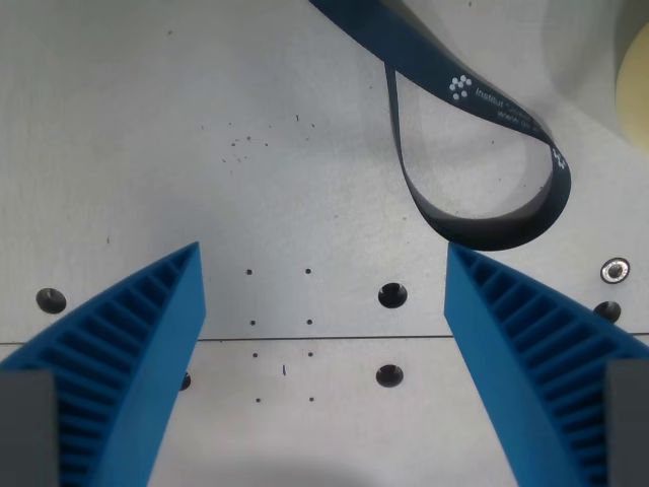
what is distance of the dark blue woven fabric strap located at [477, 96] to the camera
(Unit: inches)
12.6

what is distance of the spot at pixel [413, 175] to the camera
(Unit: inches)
13.8

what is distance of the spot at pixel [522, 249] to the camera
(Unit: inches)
14.6

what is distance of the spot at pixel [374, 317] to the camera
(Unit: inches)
15.3

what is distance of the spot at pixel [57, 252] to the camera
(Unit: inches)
14.4

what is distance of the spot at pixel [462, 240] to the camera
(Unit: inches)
14.1

